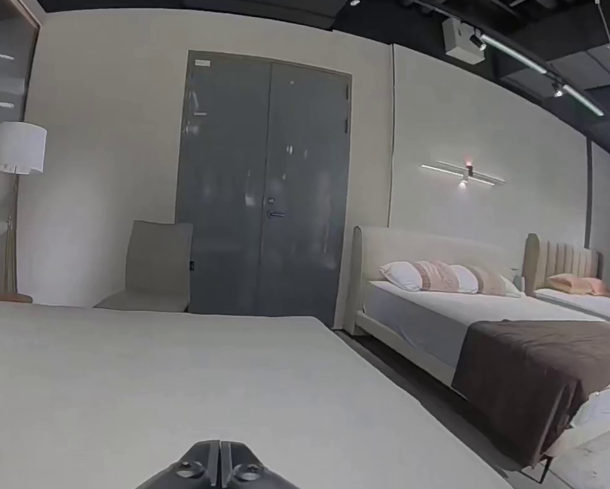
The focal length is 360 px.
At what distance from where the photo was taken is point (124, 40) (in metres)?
2.490

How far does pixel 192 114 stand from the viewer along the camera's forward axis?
271.8 centimetres

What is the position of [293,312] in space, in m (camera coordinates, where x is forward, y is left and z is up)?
(3.099, 0.098, -0.589)

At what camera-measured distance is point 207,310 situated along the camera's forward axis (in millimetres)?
2844

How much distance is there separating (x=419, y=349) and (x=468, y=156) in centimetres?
235.9

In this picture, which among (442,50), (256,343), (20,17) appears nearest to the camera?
(256,343)

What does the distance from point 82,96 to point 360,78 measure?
96.19 inches

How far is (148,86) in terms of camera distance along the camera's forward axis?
2.584 metres

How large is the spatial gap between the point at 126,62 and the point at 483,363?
10.654 feet

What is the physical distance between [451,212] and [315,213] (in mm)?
1458

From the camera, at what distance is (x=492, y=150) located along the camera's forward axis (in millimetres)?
3685

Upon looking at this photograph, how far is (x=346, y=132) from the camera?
3.151 metres

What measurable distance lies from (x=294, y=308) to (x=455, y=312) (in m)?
1.519

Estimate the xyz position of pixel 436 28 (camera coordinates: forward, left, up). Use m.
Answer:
(3.471, -1.565, 2.405)

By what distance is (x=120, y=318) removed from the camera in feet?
3.628

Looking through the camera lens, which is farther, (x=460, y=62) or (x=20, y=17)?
(x=460, y=62)

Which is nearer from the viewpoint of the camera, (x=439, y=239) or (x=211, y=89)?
(x=211, y=89)

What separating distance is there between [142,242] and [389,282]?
6.367 ft

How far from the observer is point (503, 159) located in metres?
3.743

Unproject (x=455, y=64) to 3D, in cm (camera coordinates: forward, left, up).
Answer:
(354.8, -174.1, 200.1)

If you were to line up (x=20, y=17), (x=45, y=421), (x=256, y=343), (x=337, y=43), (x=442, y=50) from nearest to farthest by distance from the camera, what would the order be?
(x=45, y=421) → (x=256, y=343) → (x=20, y=17) → (x=337, y=43) → (x=442, y=50)

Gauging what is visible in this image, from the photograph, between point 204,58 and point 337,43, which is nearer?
point 204,58

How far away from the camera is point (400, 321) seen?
7.928 feet
